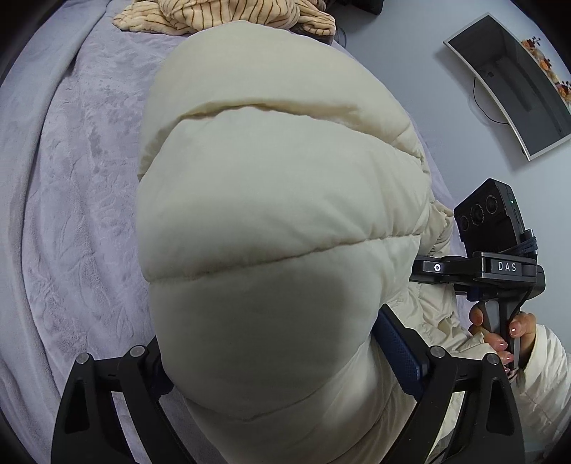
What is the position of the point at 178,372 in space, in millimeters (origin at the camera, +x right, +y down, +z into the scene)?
(-41, 48, 64)

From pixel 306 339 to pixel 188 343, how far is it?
0.038m

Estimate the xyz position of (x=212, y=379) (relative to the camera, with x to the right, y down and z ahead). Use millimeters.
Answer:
(-26, 47, 62)

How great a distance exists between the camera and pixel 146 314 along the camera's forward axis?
0.122 m

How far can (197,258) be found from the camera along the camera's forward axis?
55 millimetres

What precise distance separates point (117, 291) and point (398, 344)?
17.1cm

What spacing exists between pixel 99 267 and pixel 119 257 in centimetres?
1.8

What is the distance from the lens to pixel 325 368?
6.8cm

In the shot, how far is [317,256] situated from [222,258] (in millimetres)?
26

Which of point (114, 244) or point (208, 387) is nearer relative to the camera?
point (208, 387)

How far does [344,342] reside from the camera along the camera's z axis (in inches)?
2.72

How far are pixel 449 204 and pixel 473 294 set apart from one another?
0.285 metres

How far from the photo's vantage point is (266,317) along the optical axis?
0.200 ft

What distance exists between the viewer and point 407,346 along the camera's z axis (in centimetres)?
7.3

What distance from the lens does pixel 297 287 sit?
0.062 metres

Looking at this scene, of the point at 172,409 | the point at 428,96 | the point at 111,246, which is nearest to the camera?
the point at 172,409

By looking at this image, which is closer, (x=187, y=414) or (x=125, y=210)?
(x=187, y=414)

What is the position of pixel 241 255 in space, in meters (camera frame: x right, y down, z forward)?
(-0.012, 0.003, 0.056)

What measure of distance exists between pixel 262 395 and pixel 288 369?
0.016 meters

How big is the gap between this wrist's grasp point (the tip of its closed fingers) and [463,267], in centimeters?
16.1

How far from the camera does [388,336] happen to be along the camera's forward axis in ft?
0.289

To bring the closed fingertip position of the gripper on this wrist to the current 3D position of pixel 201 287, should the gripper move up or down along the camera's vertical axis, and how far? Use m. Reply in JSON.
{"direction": "up", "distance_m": 0.022}

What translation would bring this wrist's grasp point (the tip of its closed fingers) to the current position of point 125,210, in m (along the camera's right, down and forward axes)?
(-0.126, -0.060, 0.006)

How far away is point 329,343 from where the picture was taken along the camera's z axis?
2.64 inches

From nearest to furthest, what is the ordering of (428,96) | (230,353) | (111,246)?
(230,353) → (111,246) → (428,96)

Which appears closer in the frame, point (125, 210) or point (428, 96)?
point (125, 210)

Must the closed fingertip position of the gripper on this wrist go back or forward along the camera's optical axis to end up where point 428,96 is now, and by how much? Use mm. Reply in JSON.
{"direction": "forward", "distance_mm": 459}
